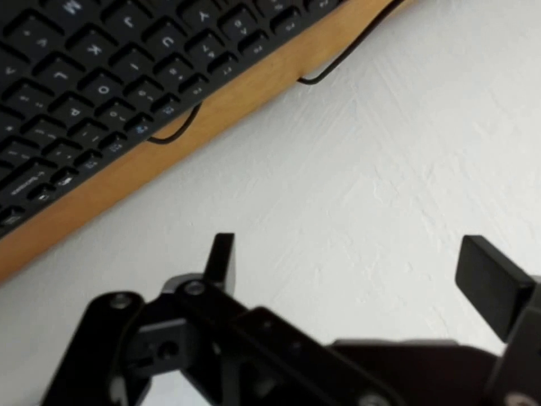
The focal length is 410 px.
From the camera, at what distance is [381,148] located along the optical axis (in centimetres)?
32.2

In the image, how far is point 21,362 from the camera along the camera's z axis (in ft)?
1.342

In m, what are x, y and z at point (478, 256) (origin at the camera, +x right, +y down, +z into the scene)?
(0.073, 0.019, 0.145)

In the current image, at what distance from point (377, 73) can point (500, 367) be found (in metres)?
0.290

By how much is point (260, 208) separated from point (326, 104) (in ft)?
0.332

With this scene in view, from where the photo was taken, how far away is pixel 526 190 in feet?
0.950

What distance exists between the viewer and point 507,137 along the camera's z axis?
0.297m

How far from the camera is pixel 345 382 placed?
7.3cm

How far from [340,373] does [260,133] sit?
292mm

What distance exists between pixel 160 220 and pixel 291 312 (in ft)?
0.472

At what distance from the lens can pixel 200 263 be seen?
1.179 feet

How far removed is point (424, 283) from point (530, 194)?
9.5 cm

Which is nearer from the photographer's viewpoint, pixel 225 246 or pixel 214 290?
pixel 214 290

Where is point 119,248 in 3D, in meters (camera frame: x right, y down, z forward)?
(-0.142, 0.043, 0.387)

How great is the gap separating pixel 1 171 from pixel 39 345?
269mm

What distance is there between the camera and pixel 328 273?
1.063ft

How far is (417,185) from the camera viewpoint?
311 mm

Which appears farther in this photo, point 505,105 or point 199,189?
point 199,189

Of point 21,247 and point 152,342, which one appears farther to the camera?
point 21,247

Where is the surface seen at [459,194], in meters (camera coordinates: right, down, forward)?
(0.137, -0.006, 0.302)

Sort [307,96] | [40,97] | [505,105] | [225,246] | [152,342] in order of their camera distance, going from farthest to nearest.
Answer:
[307,96]
[505,105]
[40,97]
[225,246]
[152,342]

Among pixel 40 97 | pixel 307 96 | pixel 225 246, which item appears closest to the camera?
pixel 225 246

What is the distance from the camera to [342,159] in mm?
329
